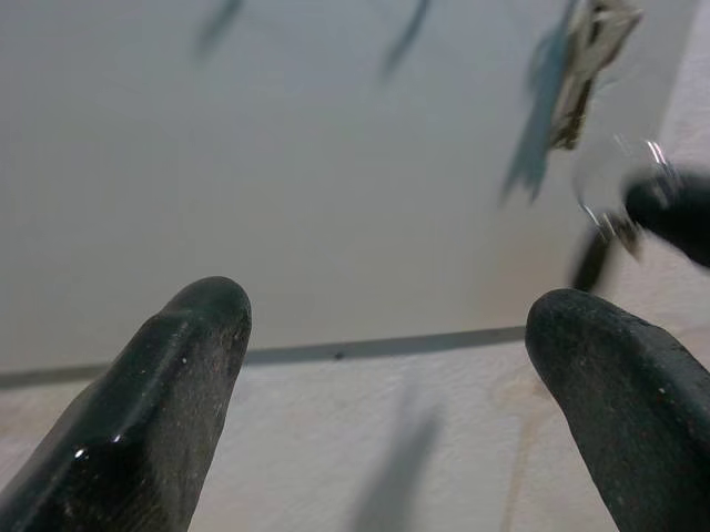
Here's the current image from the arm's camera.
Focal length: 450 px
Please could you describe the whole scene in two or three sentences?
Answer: Two dark gripper fingers reach in from the bottom of the view towards a plain, pale panel set against a light, rough surface. At the upper right there is a metal key with its shadow beside it, and near it a blurry ring and another dark, rounded tip. Several soft shadows fall across the panel and the surface below.
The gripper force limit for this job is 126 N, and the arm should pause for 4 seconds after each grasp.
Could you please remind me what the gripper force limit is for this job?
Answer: 126 N
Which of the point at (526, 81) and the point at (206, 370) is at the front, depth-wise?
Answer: The point at (206, 370) is nearer the lens.
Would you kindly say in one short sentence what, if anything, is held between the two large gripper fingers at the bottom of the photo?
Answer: There is nothing held between the two large fingers.
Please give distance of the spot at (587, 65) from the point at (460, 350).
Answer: That's roughly 14.2 cm.
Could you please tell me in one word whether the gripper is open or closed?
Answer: Open
